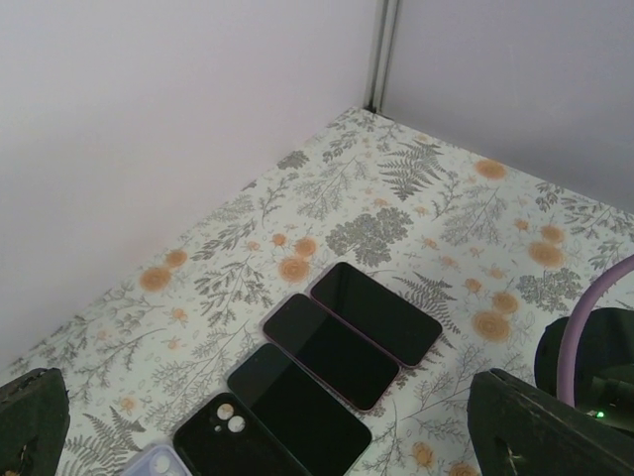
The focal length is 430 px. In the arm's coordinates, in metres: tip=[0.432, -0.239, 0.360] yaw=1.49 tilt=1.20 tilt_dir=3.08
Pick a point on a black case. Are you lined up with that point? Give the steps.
Black case: at (230, 436)
Spot straight below the gripper: below the picture
Offset right in the picture ~ -0.056 m
Offset up in the picture ~ 0.107 m
Picture right, in the arm's axes = (cos(yaw), sin(yaw)) = (cos(1.49), sin(1.49)) = (0.081, 0.997)
Picture up, in the arm's axes = (-sin(yaw), cos(yaw)) = (-0.997, 0.081)
Move = offset right * picture right + offset up * picture up = -0.056 * (0.081, 0.997) + 0.107 * (-0.997, 0.081) = (-0.111, -0.047) m
Goal = tip + move = (0.432, -0.239) + (-0.111, -0.047) = (0.321, -0.286) m
Length of the move = sqrt((-0.111)**2 + (-0.047)**2) = 0.121 m
Lined up (within 0.02 m)? 0.121 >= 0.02, so no
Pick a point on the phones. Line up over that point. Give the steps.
Phones: at (376, 313)
Spot straight below the gripper: below the picture
Offset right in the picture ~ 0.109 m
Offset up in the picture ~ 0.240 m
Picture right, in the arm's axes = (cos(yaw), sin(yaw)) = (cos(1.49), sin(1.49)) = (0.081, 0.997)
Picture up, in the arm's axes = (-sin(yaw), cos(yaw)) = (-0.997, 0.081)
Move = offset right * picture right + offset up * picture up = 0.109 * (0.081, 0.997) + 0.240 * (-0.997, 0.081) = (-0.230, 0.128) m
Goal = tip + move = (0.432, -0.239) + (-0.230, 0.128) = (0.202, -0.111) m
Length of the move = sqrt((-0.230)**2 + 0.128**2) = 0.263 m
Lined up before the move (within 0.02 m)? 0.263 >= 0.02, so no
